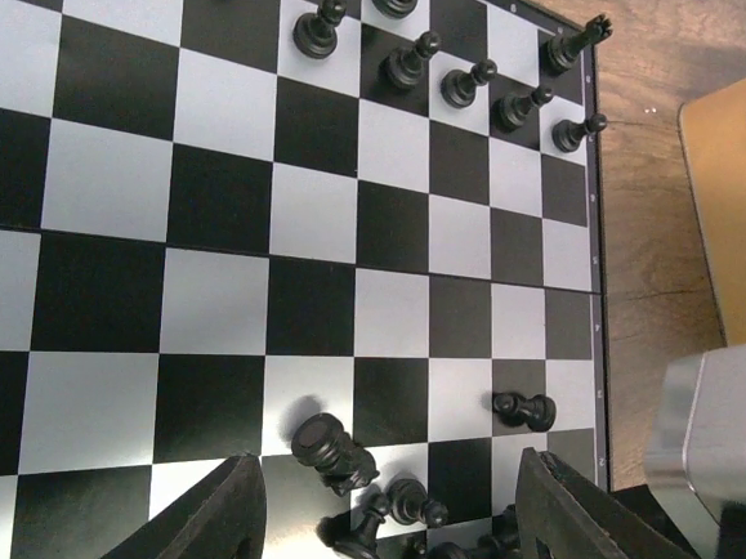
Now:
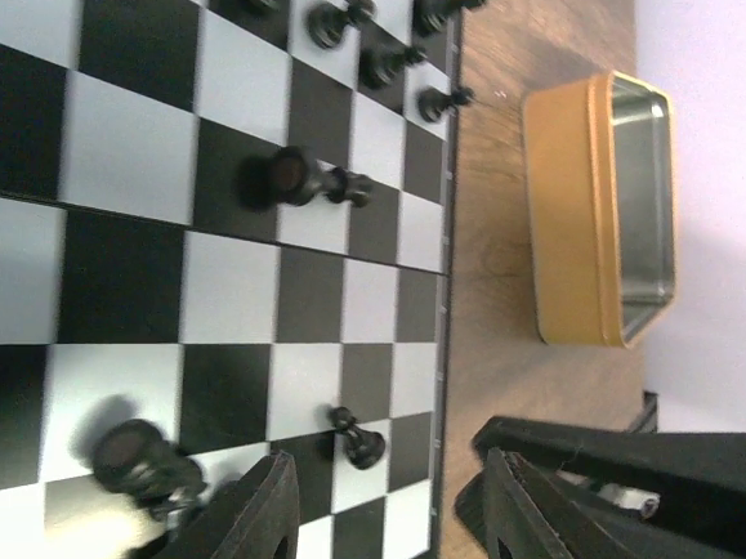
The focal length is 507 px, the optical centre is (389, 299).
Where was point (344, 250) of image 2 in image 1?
[490, 276]
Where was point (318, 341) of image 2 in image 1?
[470, 357]
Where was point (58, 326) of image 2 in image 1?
[266, 342]
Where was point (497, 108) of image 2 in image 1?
[649, 125]
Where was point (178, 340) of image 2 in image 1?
[353, 354]
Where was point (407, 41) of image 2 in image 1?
[537, 84]
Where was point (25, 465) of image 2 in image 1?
[251, 442]
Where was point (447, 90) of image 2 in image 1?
[582, 119]
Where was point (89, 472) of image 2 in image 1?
[291, 451]
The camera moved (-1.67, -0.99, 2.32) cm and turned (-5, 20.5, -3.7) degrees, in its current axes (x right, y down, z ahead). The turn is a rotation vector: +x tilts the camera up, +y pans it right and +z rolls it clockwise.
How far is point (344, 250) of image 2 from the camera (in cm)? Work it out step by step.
In image 1: (490, 276)
Lens distortion: small
With the camera's turn undone = (490, 276) rotated by (5, -20.5, 3.7) degrees = (309, 232)
Parallax in x = 309 - 344 = -35 px
Pixels from centre = 309 - 389 = -80 px
Depth = (focal length * move right - pixels from centre * move ahead) / parallax = (507 * (-1.67) - (-80) * 2.32) / (-35) = (-846.69 - (-185.6)) / (-35) = -661.09 / (-35) = 18.9 cm
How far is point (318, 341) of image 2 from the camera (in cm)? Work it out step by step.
In image 1: (470, 357)
Lens distortion: small
With the camera's turn undone = (470, 357) rotated by (5, -20.5, 3.7) degrees = (284, 312)
Parallax in x = 284 - 318 = -34 px
Pixels from centre = 284 - 389 = -105 px
Depth = (focal length * move right - pixels from centre * move ahead) / parallax = (507 * (-1.67) - (-105) * 2.32) / (-34) = (-846.69 - (-243.6)) / (-34) = -603.09 / (-34) = 17.7 cm
